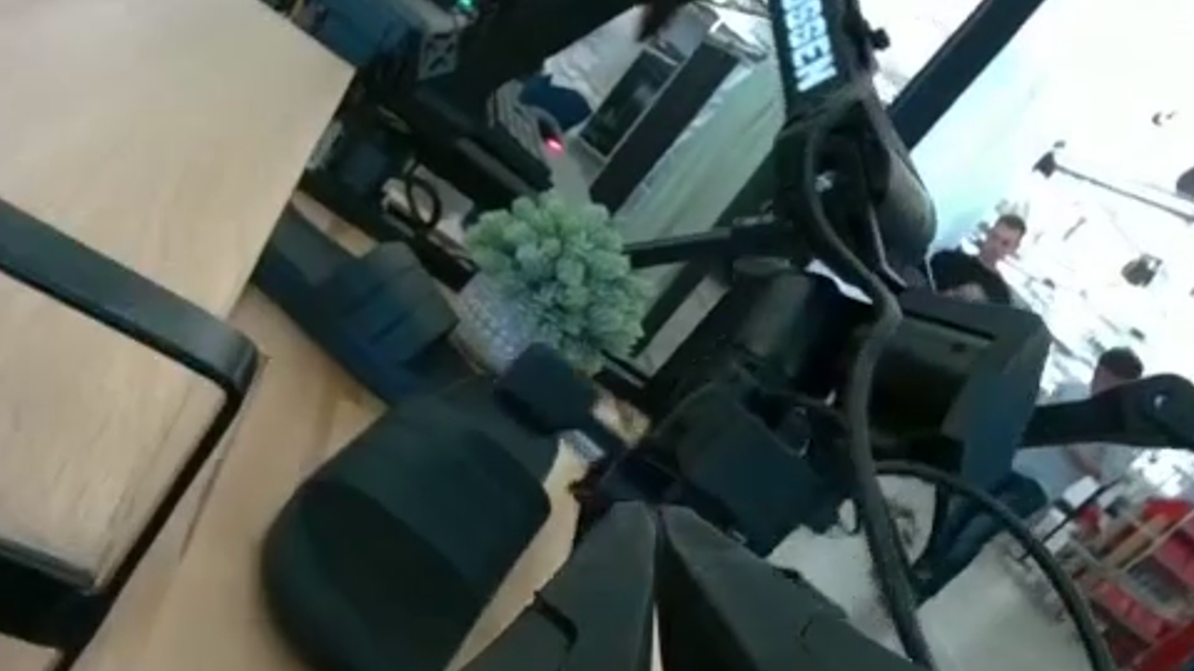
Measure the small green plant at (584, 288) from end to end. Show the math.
True size ~ 13.4 cm
Opposite edges: (512, 207), (633, 343)
Size in the image = sqrt((633 - 512)**2 + (343 - 207)**2) = 182 px
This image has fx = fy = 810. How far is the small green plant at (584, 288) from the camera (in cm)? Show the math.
Distance = focal length * true size / size in the image = 810 * 13.4 / 182 = 59.6 cm
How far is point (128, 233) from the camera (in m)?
0.15
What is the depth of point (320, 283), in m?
0.47
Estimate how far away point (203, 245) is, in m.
0.17
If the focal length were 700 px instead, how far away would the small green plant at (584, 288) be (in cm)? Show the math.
Distance = focal length * true size / size in the image = 700 * 13.4 / 182 = 51.5 cm
